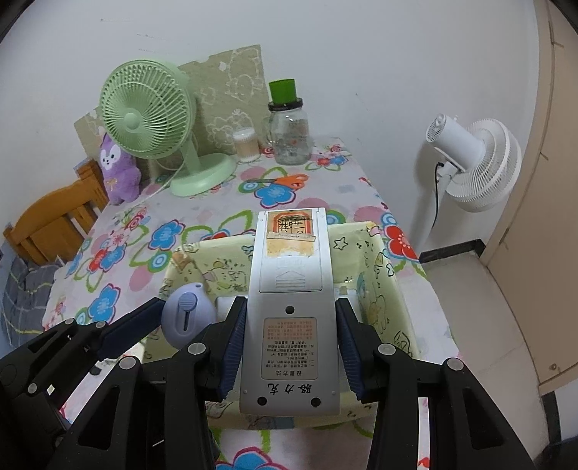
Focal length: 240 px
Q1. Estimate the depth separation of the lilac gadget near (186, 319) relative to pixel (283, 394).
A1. 42 millimeters.

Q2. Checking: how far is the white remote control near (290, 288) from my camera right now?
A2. 116 millimeters.

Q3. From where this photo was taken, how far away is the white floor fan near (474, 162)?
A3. 455 millimeters.

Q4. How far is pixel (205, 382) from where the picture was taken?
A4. 63 millimeters.

